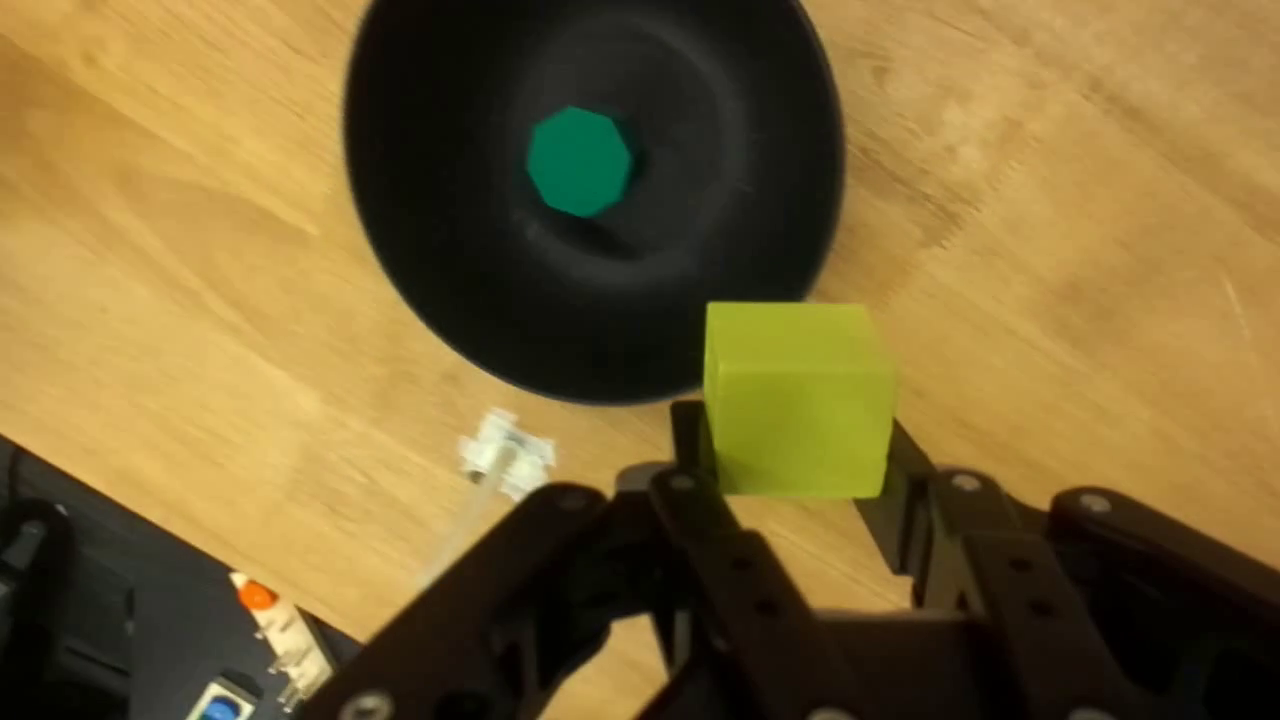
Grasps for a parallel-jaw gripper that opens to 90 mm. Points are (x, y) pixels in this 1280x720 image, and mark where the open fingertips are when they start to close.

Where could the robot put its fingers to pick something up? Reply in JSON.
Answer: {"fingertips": [[552, 85], [635, 215]]}

